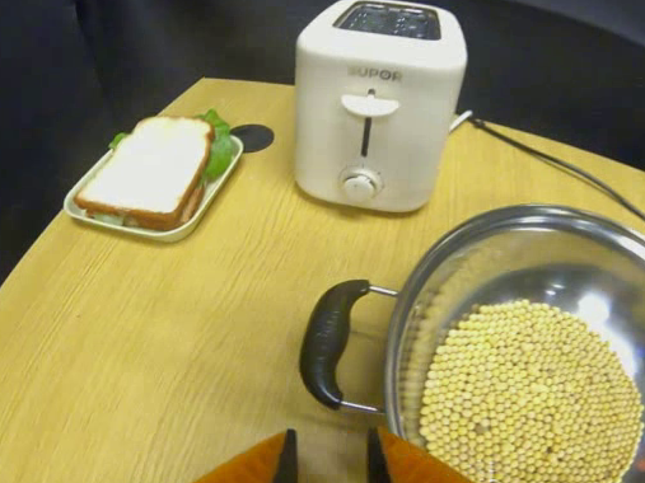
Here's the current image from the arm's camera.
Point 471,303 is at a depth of 0.269 m.
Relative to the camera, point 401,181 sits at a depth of 0.312 m.
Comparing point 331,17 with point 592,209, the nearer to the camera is point 331,17.
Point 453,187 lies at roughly 0.383 m from the camera.
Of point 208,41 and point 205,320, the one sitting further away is point 208,41.
